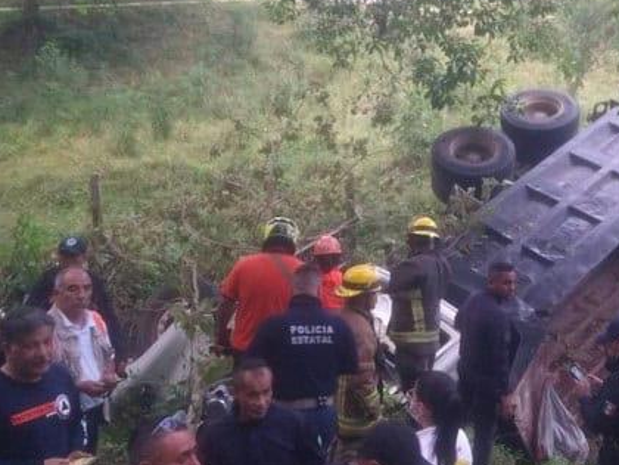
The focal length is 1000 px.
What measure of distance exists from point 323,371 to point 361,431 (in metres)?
0.80

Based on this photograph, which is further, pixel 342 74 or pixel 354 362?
pixel 342 74

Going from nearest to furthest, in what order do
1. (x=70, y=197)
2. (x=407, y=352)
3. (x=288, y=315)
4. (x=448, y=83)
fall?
(x=288, y=315) → (x=407, y=352) → (x=448, y=83) → (x=70, y=197)

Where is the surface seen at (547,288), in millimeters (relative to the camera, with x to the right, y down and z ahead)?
(1878, 440, 7734)

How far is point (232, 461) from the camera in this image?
380cm

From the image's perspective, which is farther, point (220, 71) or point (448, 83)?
point (220, 71)

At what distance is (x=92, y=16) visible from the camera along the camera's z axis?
19987 mm

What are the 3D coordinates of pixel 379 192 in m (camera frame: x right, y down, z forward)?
(0.71, -0.40, 10.07)

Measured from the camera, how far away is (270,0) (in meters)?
9.50

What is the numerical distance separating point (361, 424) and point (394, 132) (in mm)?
7114

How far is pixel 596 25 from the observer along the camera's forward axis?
39.1 feet

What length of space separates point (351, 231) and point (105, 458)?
3575 millimetres

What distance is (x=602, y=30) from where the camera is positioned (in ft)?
41.5

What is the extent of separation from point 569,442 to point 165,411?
2954 mm

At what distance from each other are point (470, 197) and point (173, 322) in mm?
3266

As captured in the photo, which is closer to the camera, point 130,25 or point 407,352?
point 407,352

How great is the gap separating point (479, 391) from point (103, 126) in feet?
34.0

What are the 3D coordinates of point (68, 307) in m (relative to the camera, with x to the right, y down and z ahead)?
(-1.16, 0.37, 4.91)

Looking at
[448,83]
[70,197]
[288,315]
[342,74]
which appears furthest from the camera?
[342,74]

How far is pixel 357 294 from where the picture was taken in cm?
534

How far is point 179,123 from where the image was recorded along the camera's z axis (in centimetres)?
1510

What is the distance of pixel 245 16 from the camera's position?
20.9 meters

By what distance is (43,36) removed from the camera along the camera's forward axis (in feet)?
62.5
